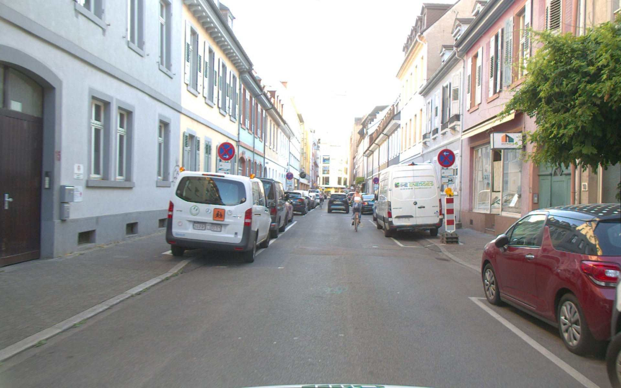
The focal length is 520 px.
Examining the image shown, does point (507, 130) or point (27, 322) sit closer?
point (27, 322)

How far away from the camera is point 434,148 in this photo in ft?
103

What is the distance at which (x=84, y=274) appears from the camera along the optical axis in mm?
9244

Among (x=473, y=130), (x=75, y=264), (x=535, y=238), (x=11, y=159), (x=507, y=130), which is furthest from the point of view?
(x=473, y=130)

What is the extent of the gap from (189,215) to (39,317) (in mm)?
4699

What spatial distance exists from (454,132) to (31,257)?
68.9ft

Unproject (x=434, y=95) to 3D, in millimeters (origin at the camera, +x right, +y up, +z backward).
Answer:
(7289, 5584, -32001)

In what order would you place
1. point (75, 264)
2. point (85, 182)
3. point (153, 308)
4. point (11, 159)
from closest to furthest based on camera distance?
point (153, 308) < point (11, 159) < point (75, 264) < point (85, 182)

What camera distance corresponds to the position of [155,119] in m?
15.9

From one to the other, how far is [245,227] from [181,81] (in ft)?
30.9

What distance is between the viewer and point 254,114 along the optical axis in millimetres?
35350

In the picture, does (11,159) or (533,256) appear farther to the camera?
(11,159)

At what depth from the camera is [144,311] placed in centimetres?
704

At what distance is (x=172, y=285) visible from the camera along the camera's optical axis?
8.94 m

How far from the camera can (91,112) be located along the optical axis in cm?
1175

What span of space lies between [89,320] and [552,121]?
766 centimetres

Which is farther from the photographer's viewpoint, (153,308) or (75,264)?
(75,264)

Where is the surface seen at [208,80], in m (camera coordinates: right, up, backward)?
(-4.77, 4.70, -23.23)

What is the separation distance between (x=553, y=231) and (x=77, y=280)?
7331mm

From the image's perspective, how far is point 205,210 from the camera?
11.0 meters

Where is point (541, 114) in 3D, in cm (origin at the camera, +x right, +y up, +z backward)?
(398, 128, -919)

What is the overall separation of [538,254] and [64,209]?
8.82 m

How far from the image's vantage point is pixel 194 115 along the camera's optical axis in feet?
66.6
